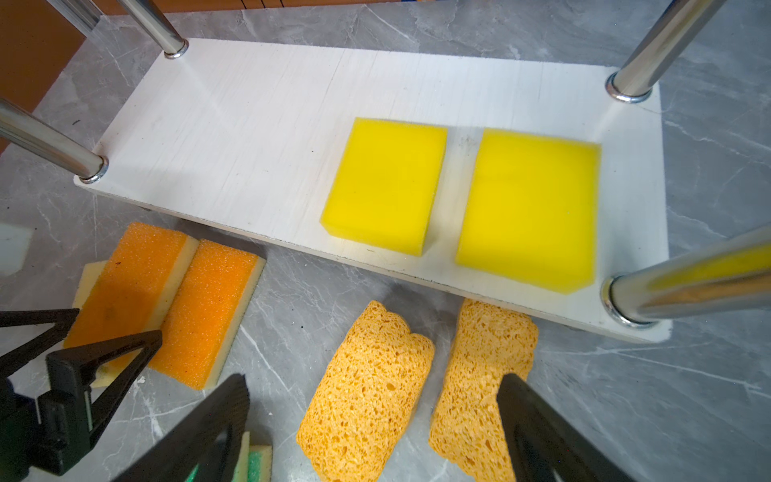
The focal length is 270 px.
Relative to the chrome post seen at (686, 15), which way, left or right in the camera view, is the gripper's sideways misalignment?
left

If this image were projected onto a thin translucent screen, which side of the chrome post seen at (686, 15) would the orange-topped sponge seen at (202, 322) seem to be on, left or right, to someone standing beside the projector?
left

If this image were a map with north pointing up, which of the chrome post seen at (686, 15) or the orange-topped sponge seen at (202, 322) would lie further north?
the chrome post

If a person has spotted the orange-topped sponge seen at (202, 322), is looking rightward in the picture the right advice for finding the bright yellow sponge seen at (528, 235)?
yes

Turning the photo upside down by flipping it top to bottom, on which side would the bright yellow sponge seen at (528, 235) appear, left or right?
right

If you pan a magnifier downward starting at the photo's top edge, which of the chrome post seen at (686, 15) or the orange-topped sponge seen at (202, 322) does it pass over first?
the chrome post

